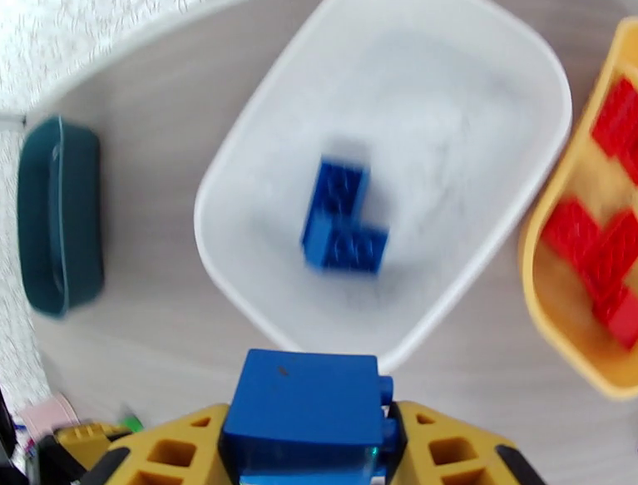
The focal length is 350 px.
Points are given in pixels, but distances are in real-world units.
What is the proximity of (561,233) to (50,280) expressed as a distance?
577mm

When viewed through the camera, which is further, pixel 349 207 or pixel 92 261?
pixel 92 261

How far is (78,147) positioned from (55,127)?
0.227ft

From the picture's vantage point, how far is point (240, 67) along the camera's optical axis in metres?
0.28

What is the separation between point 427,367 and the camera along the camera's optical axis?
244mm

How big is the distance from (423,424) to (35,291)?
0.51 meters

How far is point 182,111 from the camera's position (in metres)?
0.30

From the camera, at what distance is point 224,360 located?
1.003 feet

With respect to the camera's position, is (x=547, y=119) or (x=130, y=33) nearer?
(x=547, y=119)

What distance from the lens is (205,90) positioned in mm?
290

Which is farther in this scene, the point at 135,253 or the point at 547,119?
the point at 135,253

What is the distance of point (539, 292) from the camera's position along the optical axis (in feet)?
0.68

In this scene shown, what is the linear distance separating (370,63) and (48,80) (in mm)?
524

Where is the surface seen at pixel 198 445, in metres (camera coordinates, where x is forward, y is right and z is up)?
(0.065, -0.027, -0.045)

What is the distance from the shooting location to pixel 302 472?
0.07 m

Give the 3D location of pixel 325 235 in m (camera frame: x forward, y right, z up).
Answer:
(0.215, 0.004, 0.005)

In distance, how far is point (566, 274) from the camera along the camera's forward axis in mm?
200

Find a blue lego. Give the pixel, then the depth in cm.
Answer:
(308,421), 7.3 cm
